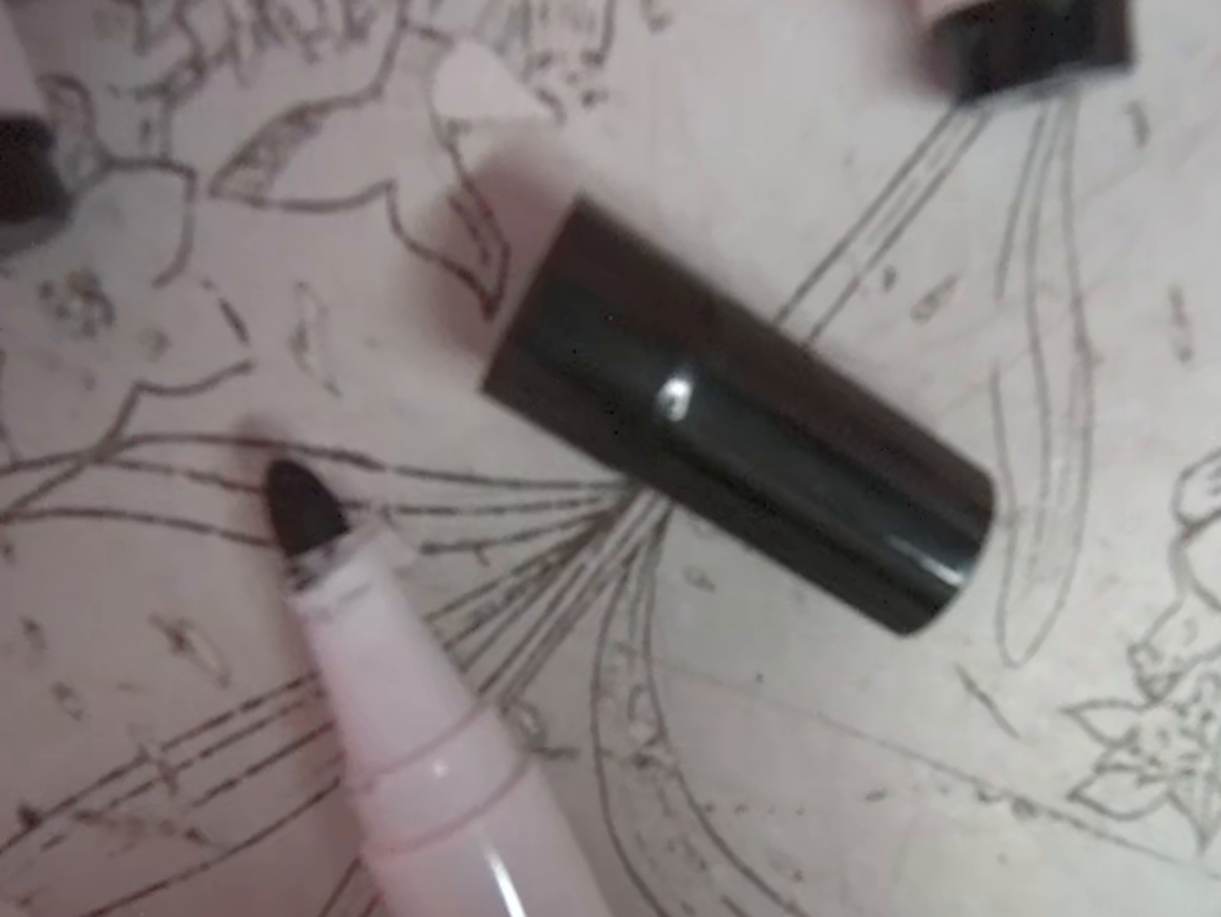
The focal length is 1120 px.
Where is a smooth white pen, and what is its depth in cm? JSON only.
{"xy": [478, 867], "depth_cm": 7.7}
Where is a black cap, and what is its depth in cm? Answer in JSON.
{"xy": [634, 360], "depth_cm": 7.1}
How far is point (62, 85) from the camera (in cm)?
7.4
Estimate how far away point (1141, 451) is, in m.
0.088
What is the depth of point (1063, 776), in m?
0.093
